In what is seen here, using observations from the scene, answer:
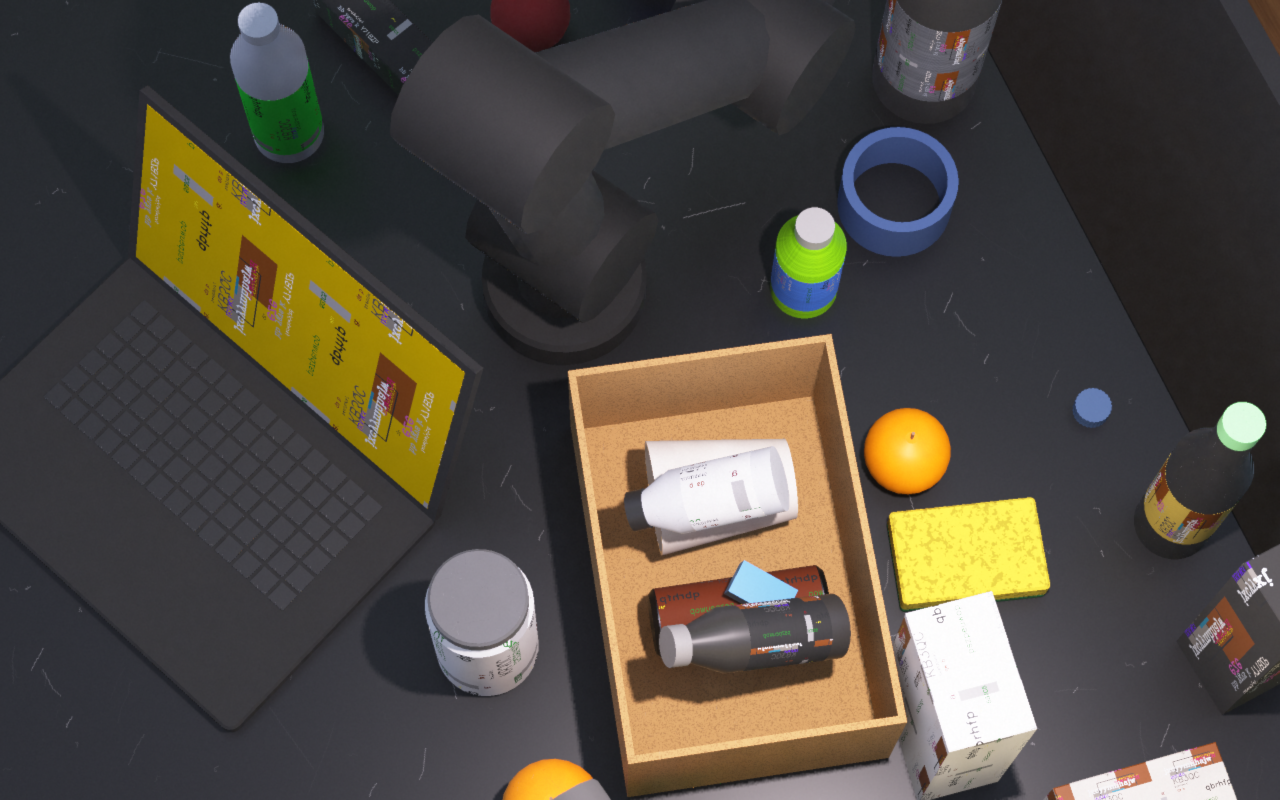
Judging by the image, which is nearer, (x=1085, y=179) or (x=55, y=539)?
(x=55, y=539)

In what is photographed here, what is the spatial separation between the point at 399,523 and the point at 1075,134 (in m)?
0.80

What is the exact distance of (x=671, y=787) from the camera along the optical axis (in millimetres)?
1802

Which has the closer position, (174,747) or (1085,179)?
(174,747)

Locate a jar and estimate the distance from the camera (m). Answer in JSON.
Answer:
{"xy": [482, 622], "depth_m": 1.710}

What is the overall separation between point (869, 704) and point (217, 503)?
0.53 m

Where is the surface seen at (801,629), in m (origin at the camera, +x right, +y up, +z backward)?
(0.116, -0.166, -1.741)

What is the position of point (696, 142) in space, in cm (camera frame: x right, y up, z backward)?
(4.7, 21.4, -200.3)

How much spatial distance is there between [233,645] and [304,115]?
0.43m

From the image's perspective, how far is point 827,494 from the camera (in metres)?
1.89

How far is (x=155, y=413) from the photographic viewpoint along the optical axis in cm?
190.2

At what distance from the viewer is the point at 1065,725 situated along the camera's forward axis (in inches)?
72.21

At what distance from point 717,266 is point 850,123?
17.2cm

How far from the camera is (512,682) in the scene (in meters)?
1.82

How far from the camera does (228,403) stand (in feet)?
6.25

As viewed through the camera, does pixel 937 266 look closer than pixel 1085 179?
Yes

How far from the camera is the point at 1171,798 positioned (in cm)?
174.5

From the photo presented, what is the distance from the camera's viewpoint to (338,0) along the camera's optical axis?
78.80 inches

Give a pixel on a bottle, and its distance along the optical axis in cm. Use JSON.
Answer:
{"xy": [760, 635], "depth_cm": 172.8}
